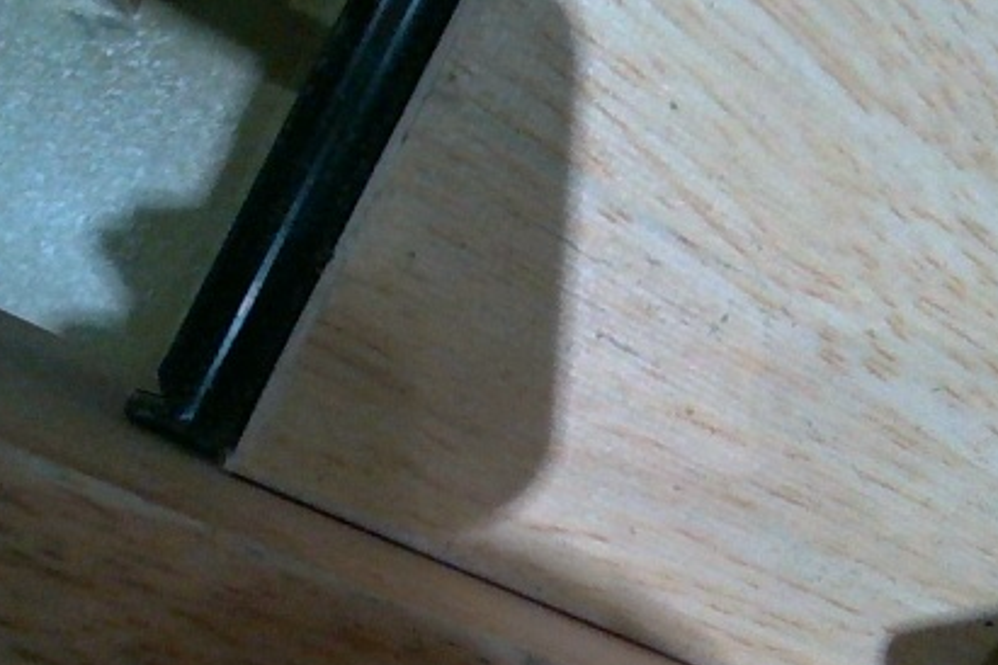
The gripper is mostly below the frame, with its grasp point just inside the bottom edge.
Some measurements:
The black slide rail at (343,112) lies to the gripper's left.
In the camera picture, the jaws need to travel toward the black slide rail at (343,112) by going up.
